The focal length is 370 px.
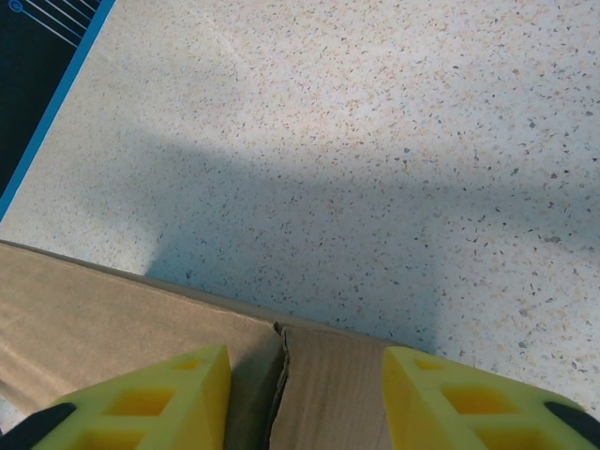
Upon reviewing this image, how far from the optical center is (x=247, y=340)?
3.83 inches

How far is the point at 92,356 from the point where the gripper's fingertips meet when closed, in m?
0.085

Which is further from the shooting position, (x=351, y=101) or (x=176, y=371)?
(x=351, y=101)

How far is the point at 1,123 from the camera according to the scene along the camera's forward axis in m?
0.619

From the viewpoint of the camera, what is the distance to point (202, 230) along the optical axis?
349mm

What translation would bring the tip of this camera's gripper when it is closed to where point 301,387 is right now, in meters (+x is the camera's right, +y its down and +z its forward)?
(-0.001, 0.006, 0.001)

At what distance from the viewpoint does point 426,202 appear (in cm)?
24.7

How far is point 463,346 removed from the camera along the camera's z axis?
21.2cm

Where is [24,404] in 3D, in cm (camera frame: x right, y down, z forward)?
(-10.9, 6.9, 14.3)

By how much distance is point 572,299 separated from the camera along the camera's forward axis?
192 mm

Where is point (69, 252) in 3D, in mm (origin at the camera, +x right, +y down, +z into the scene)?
(-293, 30, 461)

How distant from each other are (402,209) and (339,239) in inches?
1.98

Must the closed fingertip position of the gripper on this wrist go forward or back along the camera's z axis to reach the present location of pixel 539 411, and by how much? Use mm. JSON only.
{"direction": "back", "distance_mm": 32}

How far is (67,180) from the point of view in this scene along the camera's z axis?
1.698ft

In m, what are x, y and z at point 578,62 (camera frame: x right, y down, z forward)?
(0.170, -0.102, 0.223)

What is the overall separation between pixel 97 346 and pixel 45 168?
22.16 inches

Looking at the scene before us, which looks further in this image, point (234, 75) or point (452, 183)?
point (234, 75)

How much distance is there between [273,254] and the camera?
0.299 meters

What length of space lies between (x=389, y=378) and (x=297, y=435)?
29mm

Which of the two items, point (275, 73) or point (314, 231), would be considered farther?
point (275, 73)

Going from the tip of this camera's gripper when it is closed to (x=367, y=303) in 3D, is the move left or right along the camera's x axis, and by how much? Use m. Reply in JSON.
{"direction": "right", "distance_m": 0.043}

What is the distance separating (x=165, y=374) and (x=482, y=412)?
64 mm

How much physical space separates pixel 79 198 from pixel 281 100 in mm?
325

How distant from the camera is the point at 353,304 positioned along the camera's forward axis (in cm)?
25.3

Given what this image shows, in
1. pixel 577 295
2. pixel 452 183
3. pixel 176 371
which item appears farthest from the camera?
pixel 452 183

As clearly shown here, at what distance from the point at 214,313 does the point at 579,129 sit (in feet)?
0.757

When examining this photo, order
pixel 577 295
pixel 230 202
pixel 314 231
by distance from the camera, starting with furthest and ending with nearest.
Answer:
pixel 230 202, pixel 314 231, pixel 577 295
